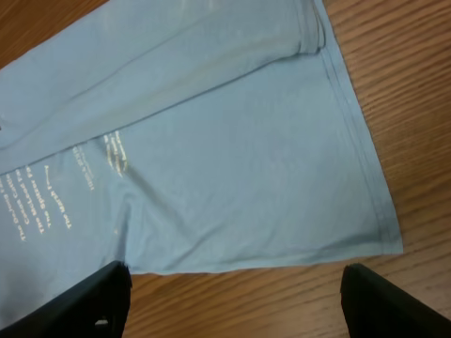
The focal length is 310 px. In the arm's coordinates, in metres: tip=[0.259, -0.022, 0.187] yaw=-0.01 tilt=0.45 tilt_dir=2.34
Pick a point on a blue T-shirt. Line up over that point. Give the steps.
Blue T-shirt: pixel (159, 148)
Spot straight below the gripper: (305, 183)
Gap right in the picture ≈ -0.157 m
Gap up in the picture ≈ 0.028 m
Picture right, in the arm's axes = (cos(yaw), sin(yaw)) = (cos(-0.01), sin(-0.01)) = (1.000, -0.010)
Picture up, in the arm's axes = (-sin(yaw), cos(yaw)) = (0.010, 1.000)
Move = gap right × picture right + gap up × picture up = -0.157 × (1.000, -0.010) + 0.028 × (0.010, 1.000) = (-0.157, 0.030) m
Target = tip + move = (0.259, -0.022) + (-0.157, 0.030) = (0.102, 0.008) m
Distance to move = √((-0.157)² + 0.030²) = 0.160 m
Lined up before the move (within 0.02 m)? 0.160 ≥ 0.02, so no
